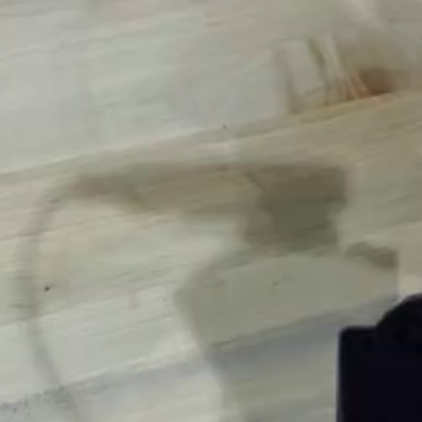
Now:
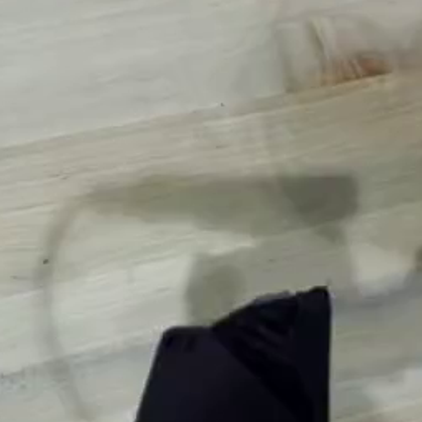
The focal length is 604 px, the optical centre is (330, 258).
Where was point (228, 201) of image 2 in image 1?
[231, 224]
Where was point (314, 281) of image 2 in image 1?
[319, 303]
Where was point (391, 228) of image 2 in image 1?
[396, 248]
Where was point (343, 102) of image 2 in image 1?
[346, 121]
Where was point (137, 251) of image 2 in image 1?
[140, 277]
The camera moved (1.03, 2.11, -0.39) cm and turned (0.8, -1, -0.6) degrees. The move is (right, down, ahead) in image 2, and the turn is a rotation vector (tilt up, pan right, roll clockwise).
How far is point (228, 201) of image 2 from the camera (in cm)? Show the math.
Match in image 1: (231, 224)
Lens distortion: small
With the camera's turn undone = (231, 224) rotated by (-0.8, 1, 0.6) degrees = (242, 232)
Shift in y = 232 - 201 = 31 px
Pixels from centre = 232 - 258 = -26 px
Depth = (focal length · move down - pixels from centre · move ahead) / shift = (604 · 2.11 - (-26) · (-0.39)) / 31 = (1274.44 - 10.14) / 31 = 1264.3 / 31 = 40.8 cm
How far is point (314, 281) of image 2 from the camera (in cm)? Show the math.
Match in image 1: (319, 303)
Lens distortion: small
With the camera's turn undone = (319, 303) rotated by (-0.8, 1, 0.6) degrees = (329, 311)
Shift in y = 311 - 281 = 30 px
Pixels from centre = 311 - 258 = 53 px
Depth = (focal length · move down - pixels from centre · move ahead) / shift = (604 · 2.11 - 53 · (-0.39)) / 30 = (1274.44 - (-20.67)) / 30 = 1295.11 / 30 = 43.2 cm
